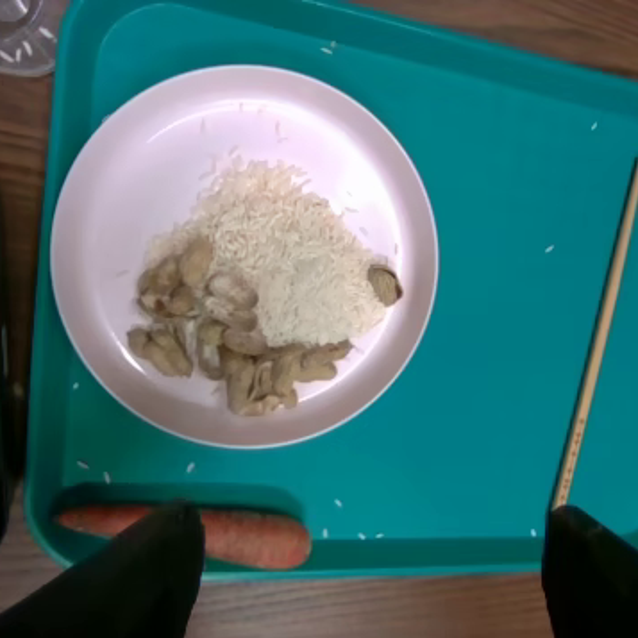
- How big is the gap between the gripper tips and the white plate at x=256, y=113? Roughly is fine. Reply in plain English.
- 241 mm.
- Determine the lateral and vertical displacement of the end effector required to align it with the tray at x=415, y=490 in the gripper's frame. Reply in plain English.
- It's 25 mm right and 171 mm down.
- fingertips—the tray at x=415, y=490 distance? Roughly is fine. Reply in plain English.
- Around 262 mm, I'd say.
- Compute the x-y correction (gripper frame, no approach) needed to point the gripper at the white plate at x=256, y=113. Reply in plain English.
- Shift 58 mm left and 39 mm up.
